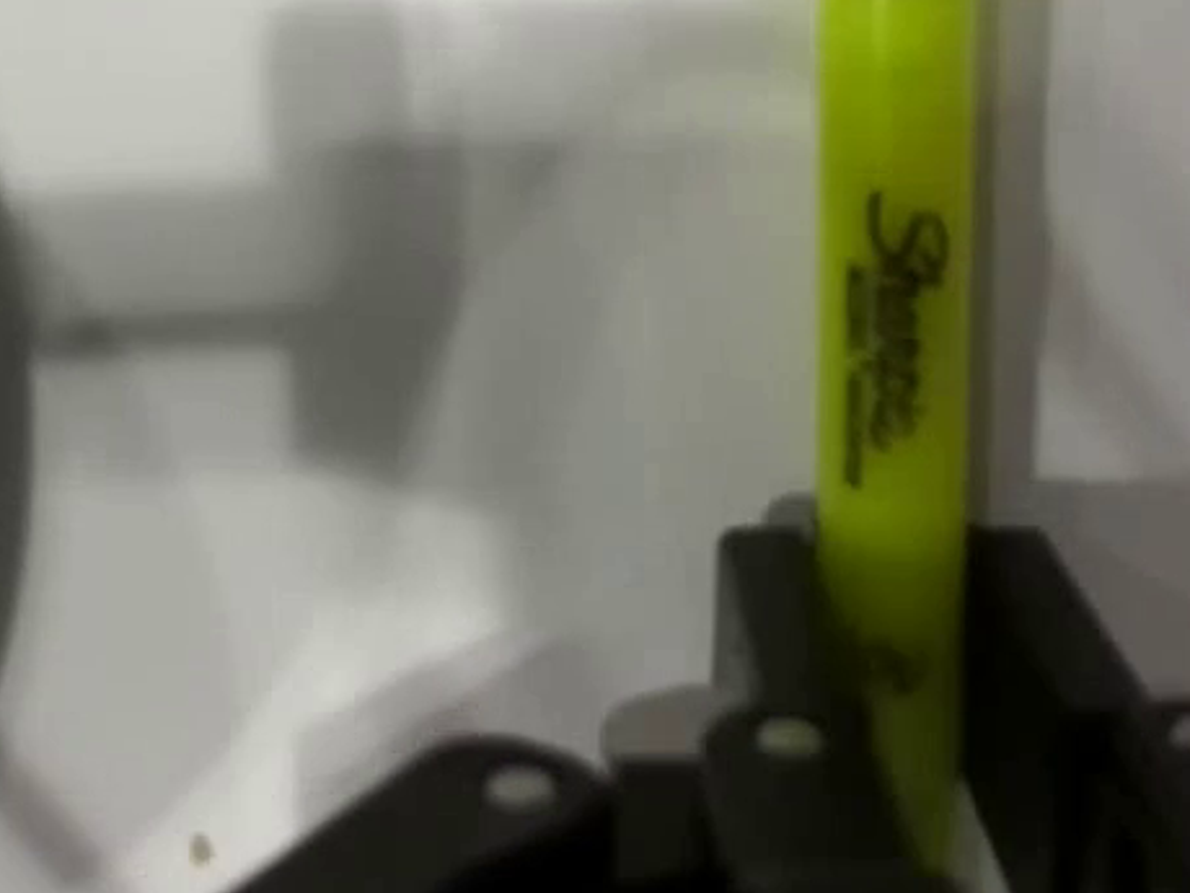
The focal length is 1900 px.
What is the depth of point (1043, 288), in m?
0.176
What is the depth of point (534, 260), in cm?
17.6
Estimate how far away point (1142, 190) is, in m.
0.173
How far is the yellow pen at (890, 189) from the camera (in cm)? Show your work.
Real span ≈ 1.3 cm
Opposite edges: (819, 189), (982, 191)
Apparent span = sqrt((982 - 819)^2 + (191 - 189)^2) = 163 px
Distance from the camera = focal length * real span / apparent span = 1900 * 1.3 / 163 = 15.2 cm
